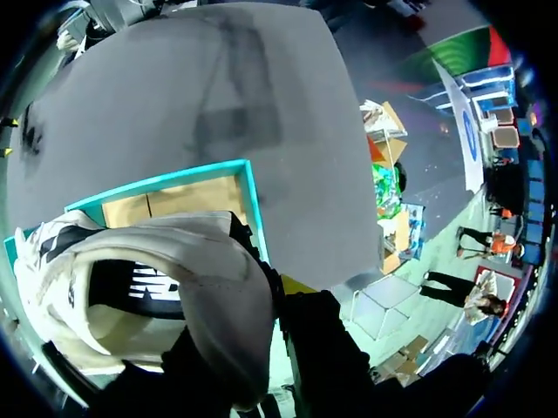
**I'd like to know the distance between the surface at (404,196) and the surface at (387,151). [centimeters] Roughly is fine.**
105cm

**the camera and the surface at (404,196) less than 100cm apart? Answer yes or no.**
no

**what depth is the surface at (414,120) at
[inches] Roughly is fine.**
63in

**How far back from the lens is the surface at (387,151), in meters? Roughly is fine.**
0.83m

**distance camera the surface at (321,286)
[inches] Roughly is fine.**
18in

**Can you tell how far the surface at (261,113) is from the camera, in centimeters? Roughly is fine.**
39cm

